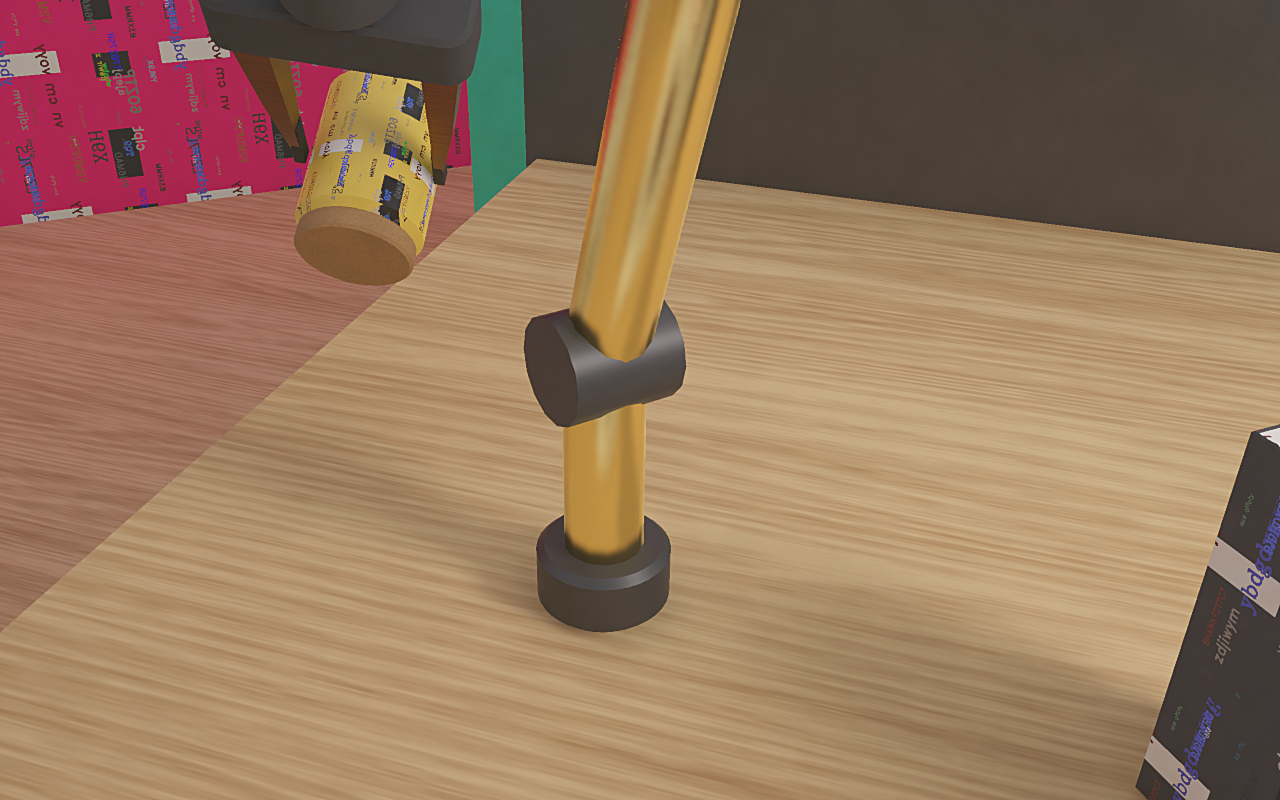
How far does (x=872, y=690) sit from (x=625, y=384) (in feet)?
0.63

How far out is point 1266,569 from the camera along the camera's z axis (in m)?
0.45

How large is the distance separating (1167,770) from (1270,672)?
3.31 inches

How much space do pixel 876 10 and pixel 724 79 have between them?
5.90 inches

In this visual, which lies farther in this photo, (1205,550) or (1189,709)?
(1205,550)

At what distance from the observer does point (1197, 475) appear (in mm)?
754

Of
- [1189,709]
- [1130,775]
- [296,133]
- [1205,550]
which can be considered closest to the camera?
[1189,709]

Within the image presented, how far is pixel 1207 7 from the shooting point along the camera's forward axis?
3.190ft

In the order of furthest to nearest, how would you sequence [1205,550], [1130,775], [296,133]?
[296,133], [1205,550], [1130,775]

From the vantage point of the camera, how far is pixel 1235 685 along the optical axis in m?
0.47

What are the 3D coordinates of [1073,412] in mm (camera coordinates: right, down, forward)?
(290, 8, 816)

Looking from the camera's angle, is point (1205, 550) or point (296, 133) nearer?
point (1205, 550)

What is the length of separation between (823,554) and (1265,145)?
607 mm

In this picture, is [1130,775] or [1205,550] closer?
[1130,775]

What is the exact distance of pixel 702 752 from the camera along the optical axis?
0.55 metres

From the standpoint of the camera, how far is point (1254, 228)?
1.04 metres

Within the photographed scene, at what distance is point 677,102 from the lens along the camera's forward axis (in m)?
0.45

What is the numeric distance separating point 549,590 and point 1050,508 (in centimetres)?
30.8

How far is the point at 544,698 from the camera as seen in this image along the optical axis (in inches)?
22.90

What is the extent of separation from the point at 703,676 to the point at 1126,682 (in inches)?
8.17

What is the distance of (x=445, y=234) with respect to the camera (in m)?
2.83

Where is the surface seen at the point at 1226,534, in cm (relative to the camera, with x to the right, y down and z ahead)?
(22.3, 5.1, 46.3)

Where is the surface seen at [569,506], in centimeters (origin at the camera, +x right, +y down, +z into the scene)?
(-3.5, 5.3, 60.6)
